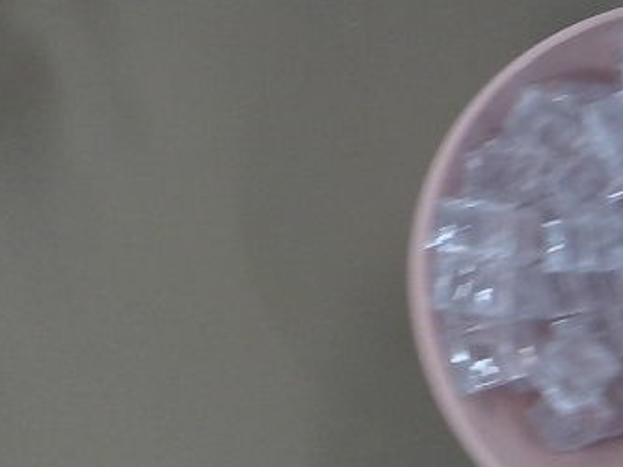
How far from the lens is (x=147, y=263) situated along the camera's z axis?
41.7 centimetres

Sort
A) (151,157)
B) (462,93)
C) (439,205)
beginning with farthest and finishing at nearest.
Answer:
(151,157)
(462,93)
(439,205)

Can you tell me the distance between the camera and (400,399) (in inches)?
15.56

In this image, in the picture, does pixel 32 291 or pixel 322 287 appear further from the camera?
pixel 32 291

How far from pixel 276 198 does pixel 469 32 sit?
11.6 centimetres

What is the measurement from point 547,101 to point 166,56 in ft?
0.618

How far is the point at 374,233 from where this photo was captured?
39.7cm

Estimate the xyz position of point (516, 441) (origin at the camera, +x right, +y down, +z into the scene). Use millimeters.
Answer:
(77, 78, 321)

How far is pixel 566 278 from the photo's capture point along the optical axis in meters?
0.321

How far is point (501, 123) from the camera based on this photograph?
31.3cm

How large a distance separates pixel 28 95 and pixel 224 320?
0.475 ft

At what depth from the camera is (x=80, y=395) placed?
0.423 m

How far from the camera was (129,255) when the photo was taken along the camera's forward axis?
1.372 feet

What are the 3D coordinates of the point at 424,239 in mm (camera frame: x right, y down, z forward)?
(39, 2, 298)

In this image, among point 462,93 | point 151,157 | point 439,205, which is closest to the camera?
point 439,205

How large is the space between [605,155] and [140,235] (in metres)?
0.218

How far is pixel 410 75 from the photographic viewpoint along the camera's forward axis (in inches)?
15.46

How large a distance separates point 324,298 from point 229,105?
101mm

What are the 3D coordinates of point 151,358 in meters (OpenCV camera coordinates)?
(-0.076, 0.059, 0.417)

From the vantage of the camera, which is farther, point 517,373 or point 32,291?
point 32,291

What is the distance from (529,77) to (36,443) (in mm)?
291

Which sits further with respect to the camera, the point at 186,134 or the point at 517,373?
the point at 186,134

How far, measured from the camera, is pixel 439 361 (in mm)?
300
